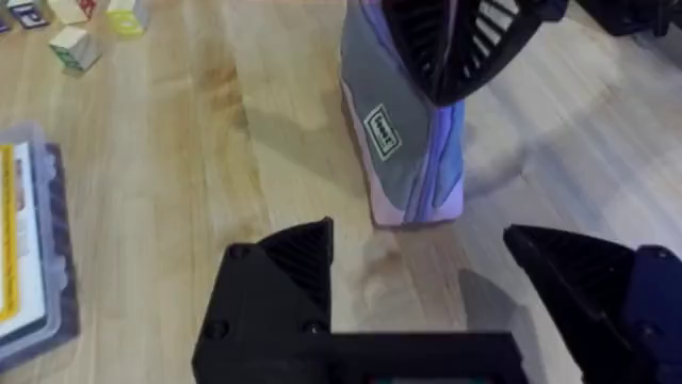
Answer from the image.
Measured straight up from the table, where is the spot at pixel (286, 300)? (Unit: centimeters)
It's 18.5 centimetres up.
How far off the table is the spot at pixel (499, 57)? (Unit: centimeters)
Its height is 16.1 centimetres.
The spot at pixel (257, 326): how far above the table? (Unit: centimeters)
It's 19.1 centimetres up.
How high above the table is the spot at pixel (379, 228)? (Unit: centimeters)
Its height is 0.0 centimetres.
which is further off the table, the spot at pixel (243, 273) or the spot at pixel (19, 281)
It's the spot at pixel (243, 273).
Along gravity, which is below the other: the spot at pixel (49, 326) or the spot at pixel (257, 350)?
The spot at pixel (49, 326) is lower.
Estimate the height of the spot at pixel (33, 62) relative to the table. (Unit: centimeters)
It's 0.0 centimetres up.
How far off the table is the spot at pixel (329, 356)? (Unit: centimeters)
It's 19.9 centimetres up.
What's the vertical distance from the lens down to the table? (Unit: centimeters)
It's 28.2 centimetres up.
